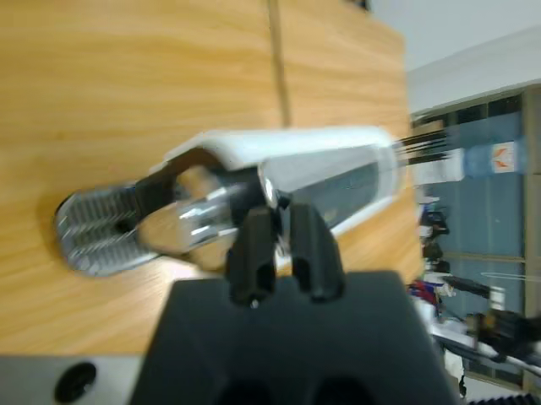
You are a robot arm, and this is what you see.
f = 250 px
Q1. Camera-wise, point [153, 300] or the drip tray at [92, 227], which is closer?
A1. The drip tray at [92, 227].

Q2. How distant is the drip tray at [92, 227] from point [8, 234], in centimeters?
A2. 6.7 cm.

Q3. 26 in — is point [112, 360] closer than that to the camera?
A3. Yes.

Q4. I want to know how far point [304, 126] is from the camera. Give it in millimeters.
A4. 487 mm.

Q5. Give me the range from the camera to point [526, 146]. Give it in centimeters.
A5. 200.5 cm.

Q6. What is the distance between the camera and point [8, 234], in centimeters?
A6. 21.6 cm.

